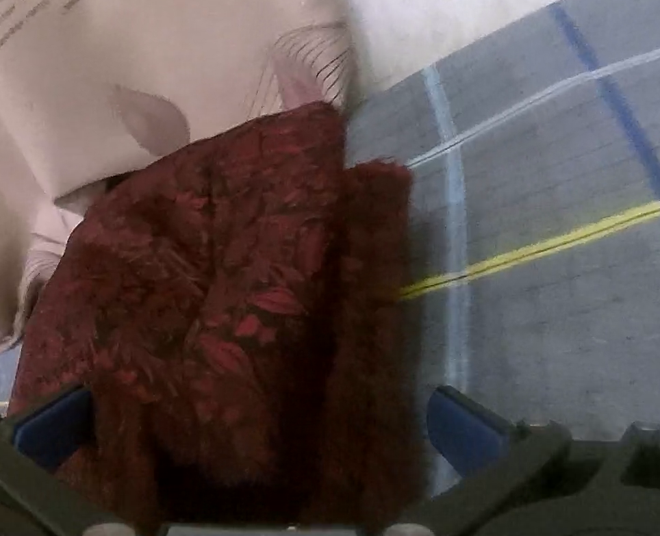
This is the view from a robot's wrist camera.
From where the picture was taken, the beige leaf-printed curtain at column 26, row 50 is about 369 mm away.
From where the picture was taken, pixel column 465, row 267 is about 204 mm away.
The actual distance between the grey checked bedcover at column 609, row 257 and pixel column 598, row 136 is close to 67 mm.
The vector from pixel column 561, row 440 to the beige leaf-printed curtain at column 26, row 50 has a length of 477 mm.
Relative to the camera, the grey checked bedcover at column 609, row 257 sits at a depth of 161 mm.
